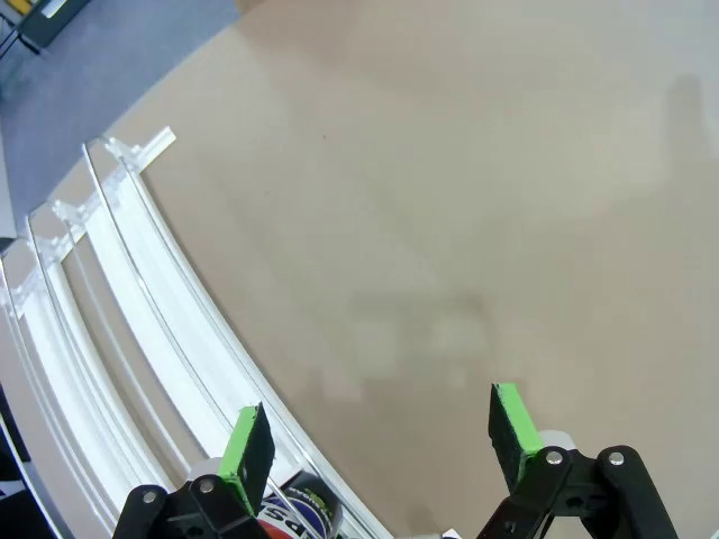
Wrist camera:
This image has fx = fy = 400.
- lens-to-point at (163, 352) distance: 26.0 centimeters
- depth at the point at (83, 185): 29.3 centimeters
- the point at (248, 317) to the point at (163, 212) dist: 11.0 centimeters
- the point at (248, 317) camera distance: 25.8 centimeters
- the point at (27, 390) depth: 28.2 centimeters
- viewer distance to the point at (613, 136): 23.9 centimeters
- the point at (163, 212) camera distance: 27.7 centimeters
